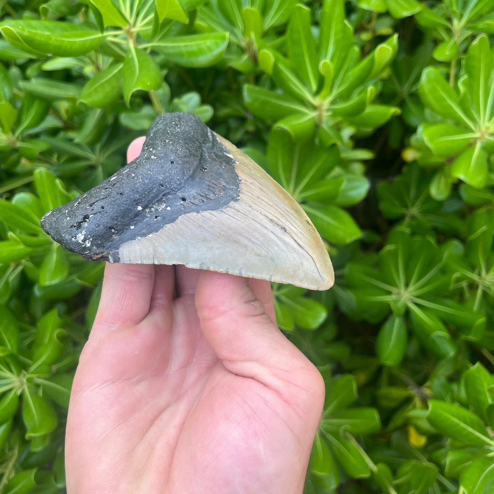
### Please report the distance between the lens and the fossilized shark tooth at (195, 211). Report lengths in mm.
215 millimetres

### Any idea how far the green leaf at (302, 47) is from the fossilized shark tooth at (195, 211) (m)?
0.10 metres

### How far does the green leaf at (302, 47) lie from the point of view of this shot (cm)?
25 centimetres

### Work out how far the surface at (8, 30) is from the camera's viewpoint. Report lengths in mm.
205 millimetres

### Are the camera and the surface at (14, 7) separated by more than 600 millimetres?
no

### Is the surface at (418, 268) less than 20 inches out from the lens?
yes

